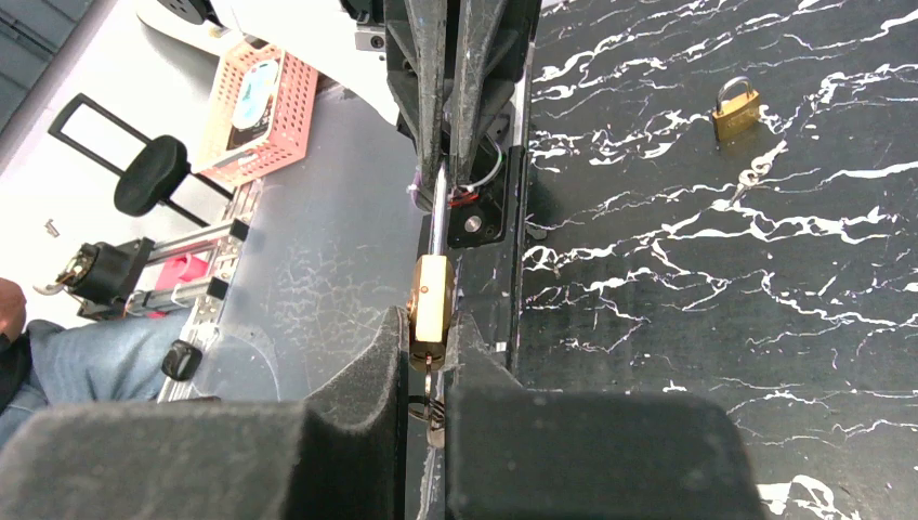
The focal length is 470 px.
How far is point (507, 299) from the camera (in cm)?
46.3
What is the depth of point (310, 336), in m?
0.59
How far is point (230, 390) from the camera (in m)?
0.63
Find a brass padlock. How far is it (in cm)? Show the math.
Position in the image: (734, 114)
Edges: (713, 119), (757, 93)
Span in the image = sqrt((757 - 713)^2 + (119 - 93)^2) = 51 px
Actual span: about 4.0 cm
Distance from the camera = focal length * actual span / span in the image = 470 * 4.0 / 51 = 36.9 cm
